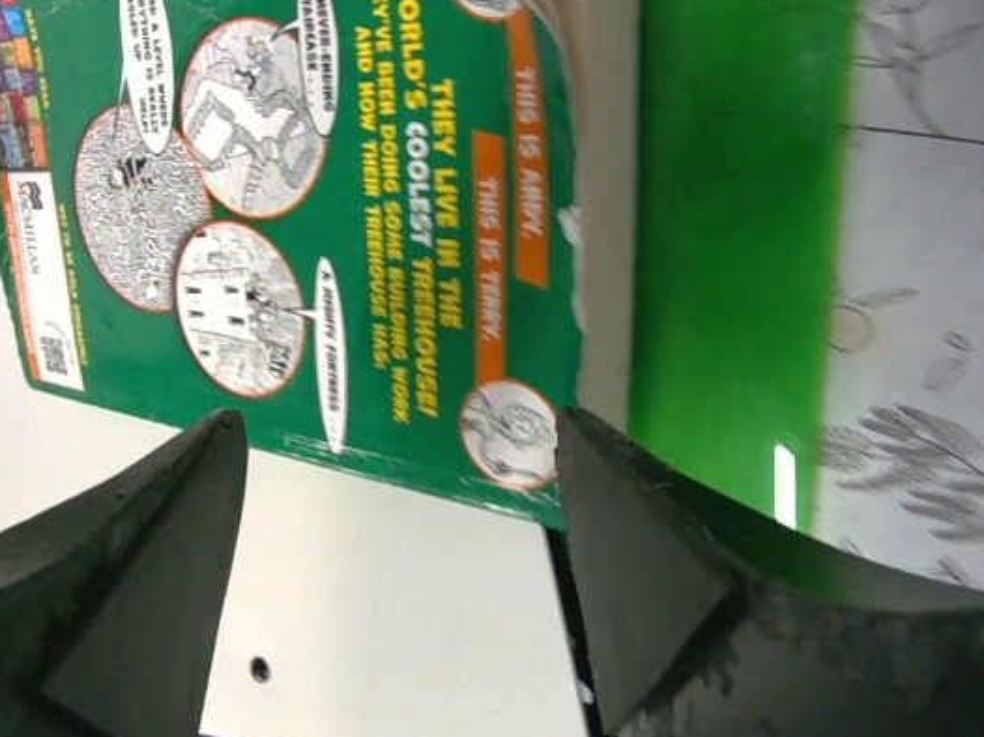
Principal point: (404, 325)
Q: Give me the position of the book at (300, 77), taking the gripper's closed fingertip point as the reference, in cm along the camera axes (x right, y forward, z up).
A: [-2.2, 2.5, 7.2]
